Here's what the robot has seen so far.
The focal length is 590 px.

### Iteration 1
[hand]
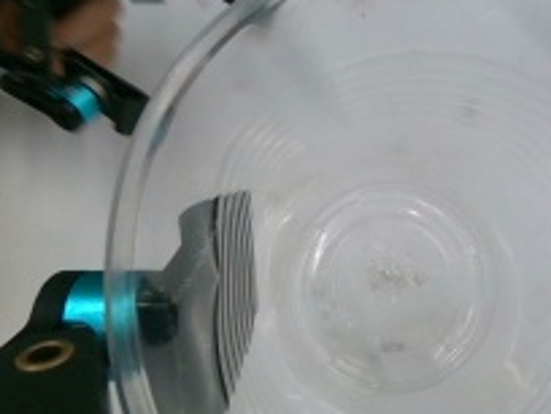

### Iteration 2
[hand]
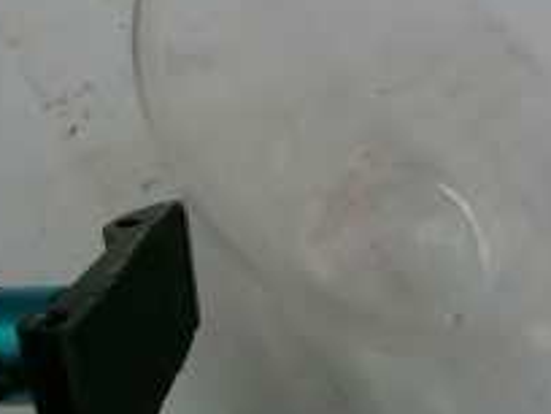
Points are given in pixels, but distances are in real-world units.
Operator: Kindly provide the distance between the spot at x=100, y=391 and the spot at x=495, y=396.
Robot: Approximately 9.4 centimetres
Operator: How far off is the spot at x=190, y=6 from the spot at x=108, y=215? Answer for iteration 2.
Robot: Approximately 6.8 centimetres
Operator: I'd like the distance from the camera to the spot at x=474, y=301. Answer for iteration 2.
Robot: Approximately 13.9 centimetres
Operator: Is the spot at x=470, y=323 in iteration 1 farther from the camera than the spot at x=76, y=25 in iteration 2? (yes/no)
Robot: No
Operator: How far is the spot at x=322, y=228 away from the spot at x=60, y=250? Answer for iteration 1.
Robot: Approximately 21.1 centimetres
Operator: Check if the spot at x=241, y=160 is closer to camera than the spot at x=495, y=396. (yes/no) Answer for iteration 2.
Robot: No
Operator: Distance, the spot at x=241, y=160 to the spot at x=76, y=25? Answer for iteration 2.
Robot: Approximately 6.8 centimetres
